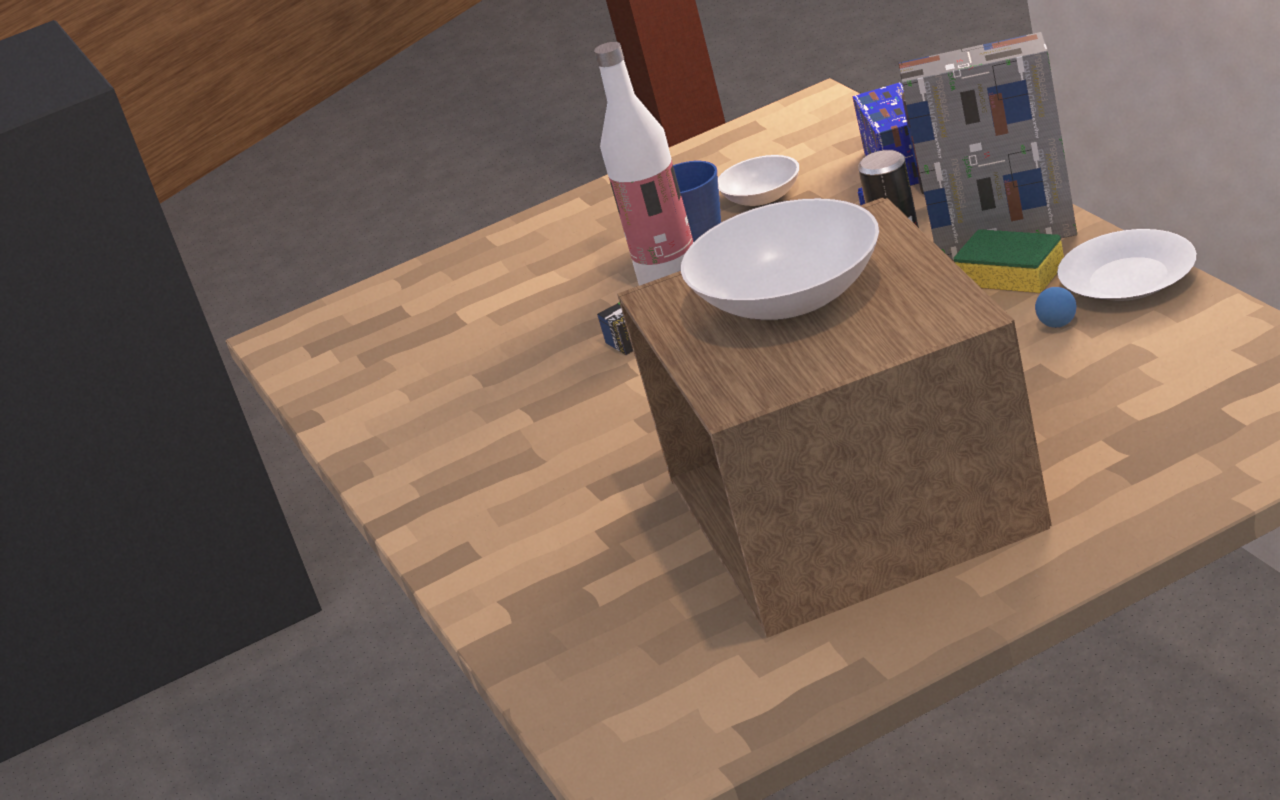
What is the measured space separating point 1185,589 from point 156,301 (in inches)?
62.55

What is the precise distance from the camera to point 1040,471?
198.4cm

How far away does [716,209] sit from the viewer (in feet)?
8.713

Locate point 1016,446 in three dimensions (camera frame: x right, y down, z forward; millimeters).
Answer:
(337, 42, 1959)

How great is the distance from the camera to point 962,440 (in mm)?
1940

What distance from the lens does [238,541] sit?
3.545 metres

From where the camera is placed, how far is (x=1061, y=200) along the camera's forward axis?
244.0 cm

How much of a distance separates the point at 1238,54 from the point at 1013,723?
3.118 ft

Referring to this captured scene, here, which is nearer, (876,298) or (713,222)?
(876,298)

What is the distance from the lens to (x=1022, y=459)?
1.968m

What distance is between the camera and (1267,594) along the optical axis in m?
3.106

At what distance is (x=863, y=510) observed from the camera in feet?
6.377

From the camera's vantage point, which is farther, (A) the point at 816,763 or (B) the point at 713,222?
(B) the point at 713,222

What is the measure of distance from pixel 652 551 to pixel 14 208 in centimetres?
145.8

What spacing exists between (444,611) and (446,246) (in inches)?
32.21

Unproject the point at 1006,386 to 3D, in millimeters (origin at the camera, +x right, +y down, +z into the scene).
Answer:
(323, -12, 1928)

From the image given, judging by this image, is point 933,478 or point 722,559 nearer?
point 933,478
